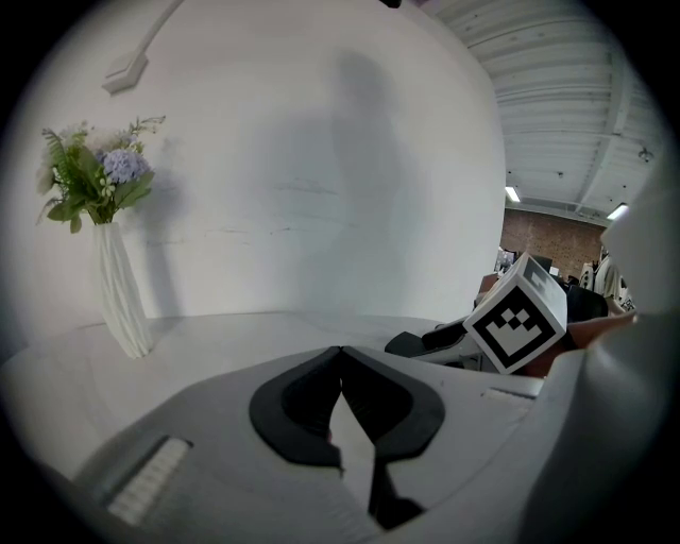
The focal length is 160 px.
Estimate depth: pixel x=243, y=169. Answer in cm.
The camera is 24.5 cm from pixel x=243, y=169.
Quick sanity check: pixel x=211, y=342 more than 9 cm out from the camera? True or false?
True.
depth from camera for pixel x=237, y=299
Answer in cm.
Close to 30.2 cm.
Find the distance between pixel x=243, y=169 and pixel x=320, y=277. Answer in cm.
27.8 cm
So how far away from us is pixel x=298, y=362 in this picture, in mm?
Depth: 82 mm.
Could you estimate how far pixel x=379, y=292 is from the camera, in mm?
Roughly 465 mm.
